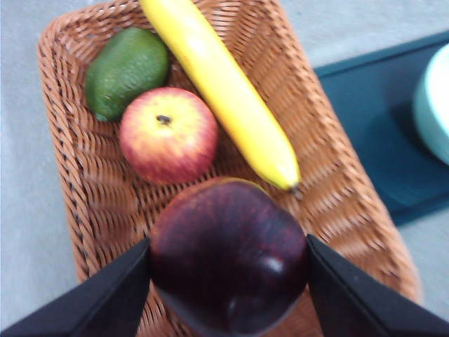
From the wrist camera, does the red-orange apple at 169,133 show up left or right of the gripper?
Left.
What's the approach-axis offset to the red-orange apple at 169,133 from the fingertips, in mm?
101mm.
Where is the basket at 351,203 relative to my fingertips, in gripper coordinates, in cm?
Right by 8.3cm; down by 3.0cm; forward by 9.5cm.
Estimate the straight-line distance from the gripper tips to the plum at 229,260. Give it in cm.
2.6cm.
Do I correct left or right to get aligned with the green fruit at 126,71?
Left.
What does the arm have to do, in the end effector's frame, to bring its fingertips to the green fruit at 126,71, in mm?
Left by 80mm; up by 55mm; forward by 149mm.
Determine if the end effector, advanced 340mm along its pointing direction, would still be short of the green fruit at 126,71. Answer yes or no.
No.
